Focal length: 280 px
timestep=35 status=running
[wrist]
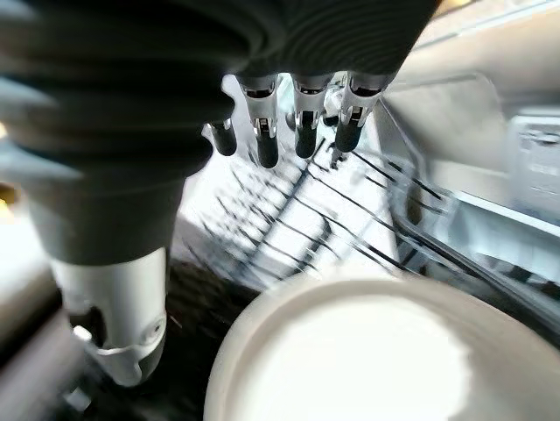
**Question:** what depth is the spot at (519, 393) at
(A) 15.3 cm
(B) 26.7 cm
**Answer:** A

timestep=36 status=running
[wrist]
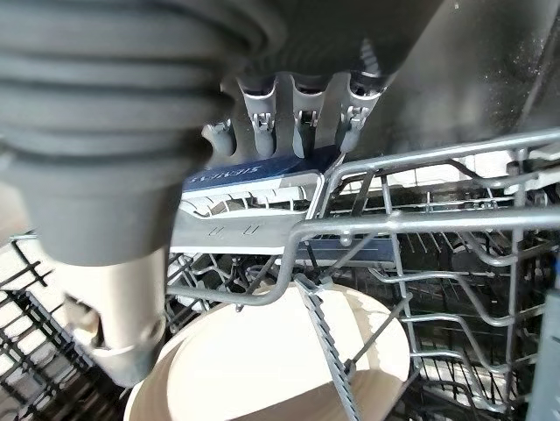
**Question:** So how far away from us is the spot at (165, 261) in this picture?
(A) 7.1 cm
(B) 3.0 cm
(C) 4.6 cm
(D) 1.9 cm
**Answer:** A

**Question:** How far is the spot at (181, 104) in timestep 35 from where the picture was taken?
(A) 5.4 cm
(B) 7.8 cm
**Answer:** A

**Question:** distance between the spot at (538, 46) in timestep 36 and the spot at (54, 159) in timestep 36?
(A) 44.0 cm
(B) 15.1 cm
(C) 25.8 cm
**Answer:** C

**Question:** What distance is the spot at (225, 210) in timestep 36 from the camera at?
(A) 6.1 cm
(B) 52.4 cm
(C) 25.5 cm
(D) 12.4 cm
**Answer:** C

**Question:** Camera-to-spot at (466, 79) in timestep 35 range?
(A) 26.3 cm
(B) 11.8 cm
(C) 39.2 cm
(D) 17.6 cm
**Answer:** A

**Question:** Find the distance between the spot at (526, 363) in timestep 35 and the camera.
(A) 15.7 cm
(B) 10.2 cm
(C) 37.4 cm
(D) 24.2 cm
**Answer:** A

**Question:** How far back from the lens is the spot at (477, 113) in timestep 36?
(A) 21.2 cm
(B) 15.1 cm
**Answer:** A

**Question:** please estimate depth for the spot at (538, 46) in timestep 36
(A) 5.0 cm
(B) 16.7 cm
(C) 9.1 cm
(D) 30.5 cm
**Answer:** B

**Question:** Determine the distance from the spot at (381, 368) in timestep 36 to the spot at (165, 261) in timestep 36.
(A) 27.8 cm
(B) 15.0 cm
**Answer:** A

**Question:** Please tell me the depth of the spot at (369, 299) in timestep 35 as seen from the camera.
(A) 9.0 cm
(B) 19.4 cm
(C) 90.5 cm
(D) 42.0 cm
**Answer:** B

